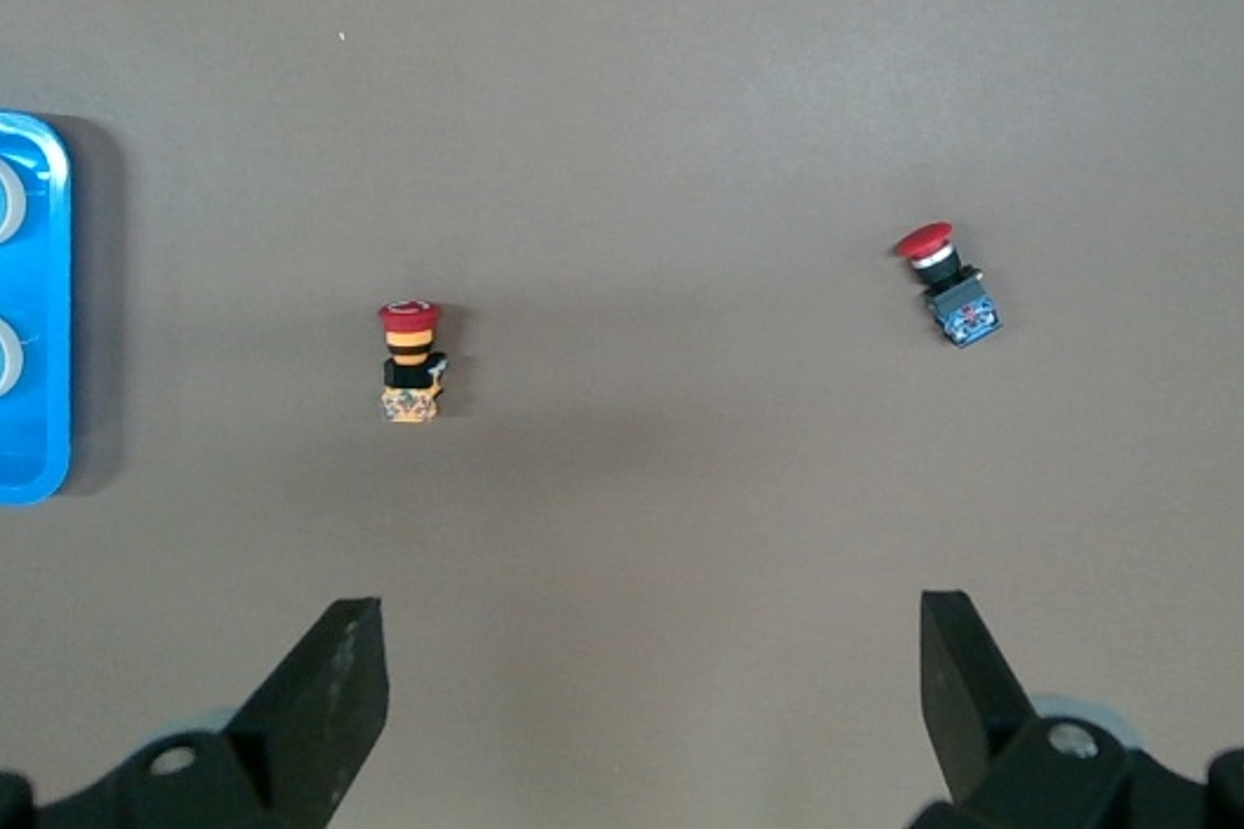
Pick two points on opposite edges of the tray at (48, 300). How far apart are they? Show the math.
Physical size: about 25.9 cm
Edges: (12, 114), (12, 505)
Size in the image = 505 - 114 = 391 px
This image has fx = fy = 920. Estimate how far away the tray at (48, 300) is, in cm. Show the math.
Depth = focal length * physical size / size in the image = 920 * 25.9 / 391 = 60.9 cm
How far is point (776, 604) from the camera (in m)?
0.647
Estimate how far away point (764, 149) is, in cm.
60.9
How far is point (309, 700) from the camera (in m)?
0.120
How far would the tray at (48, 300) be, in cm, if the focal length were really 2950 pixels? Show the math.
Depth = focal length * physical size / size in the image = 2950 * 25.9 / 391 = 195.4 cm
